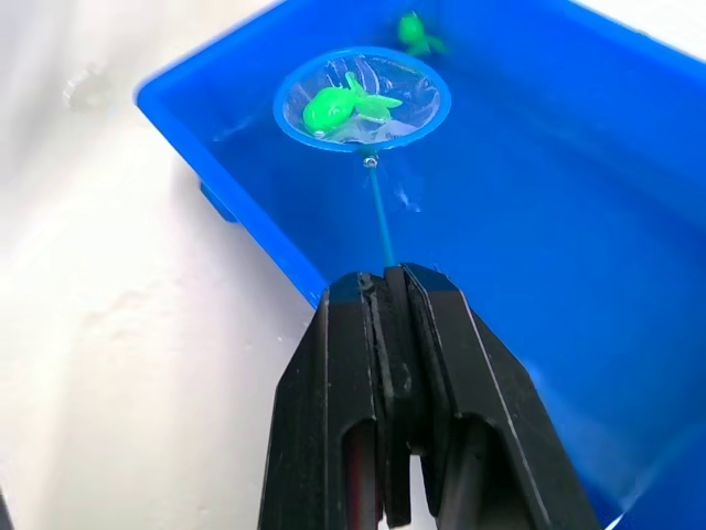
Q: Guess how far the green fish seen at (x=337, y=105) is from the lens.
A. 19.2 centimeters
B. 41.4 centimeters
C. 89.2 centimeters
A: A.
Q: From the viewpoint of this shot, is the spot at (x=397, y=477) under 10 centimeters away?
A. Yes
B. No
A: A.
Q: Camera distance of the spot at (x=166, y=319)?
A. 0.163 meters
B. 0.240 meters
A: B.
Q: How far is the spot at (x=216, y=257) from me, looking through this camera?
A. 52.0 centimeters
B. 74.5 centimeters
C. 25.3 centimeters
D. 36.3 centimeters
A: C.
